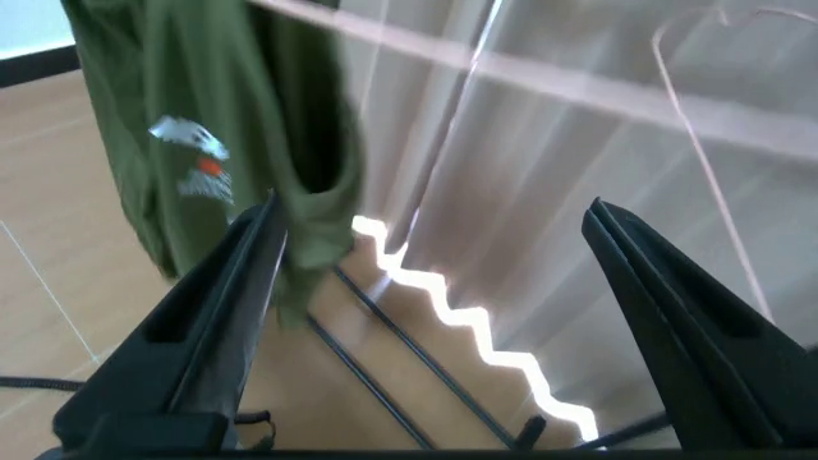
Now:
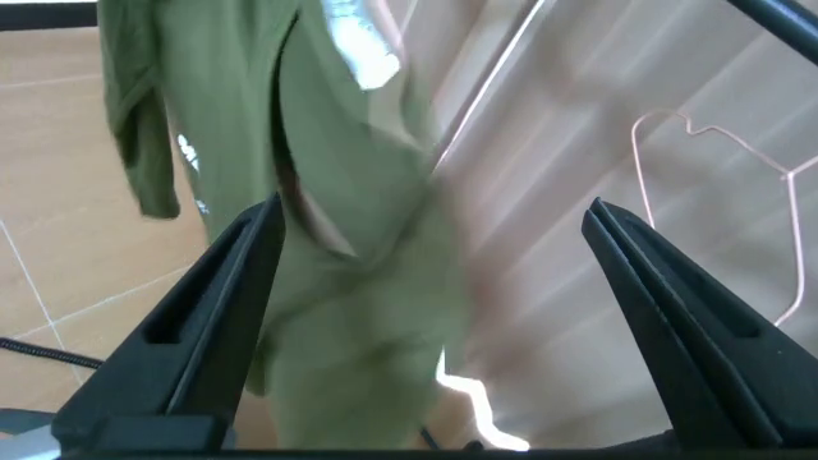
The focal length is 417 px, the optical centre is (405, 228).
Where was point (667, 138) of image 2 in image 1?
[702, 41]
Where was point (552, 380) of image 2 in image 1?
[608, 339]
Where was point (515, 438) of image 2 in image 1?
[574, 406]
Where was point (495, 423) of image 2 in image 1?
[553, 395]
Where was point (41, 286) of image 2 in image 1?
[80, 324]
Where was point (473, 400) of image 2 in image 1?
[527, 373]
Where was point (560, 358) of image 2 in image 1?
[613, 314]
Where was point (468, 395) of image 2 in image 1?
[521, 369]
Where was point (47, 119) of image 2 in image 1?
[60, 162]
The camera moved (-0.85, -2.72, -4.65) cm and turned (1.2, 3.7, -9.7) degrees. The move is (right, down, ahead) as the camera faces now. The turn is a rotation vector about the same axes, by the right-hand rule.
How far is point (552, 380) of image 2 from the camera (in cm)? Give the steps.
In image 1: (608, 339)
Lens distortion: small
Without the rotation = (608, 339) rotated by (-1.2, -3.7, 9.7) degrees = (555, 375)
Shift in y = 375 - 380 = -5 px, too small to triangulate
Estimated depth ≈ 97.7 cm
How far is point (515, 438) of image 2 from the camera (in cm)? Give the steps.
In image 1: (574, 406)
Lens distortion: small
Without the rotation = (574, 406) rotated by (-1.2, -3.7, 9.7) degrees = (513, 436)
Shift in x = 513 - 515 = -2 px, too small to triangulate
Estimated depth ≈ 117.9 cm
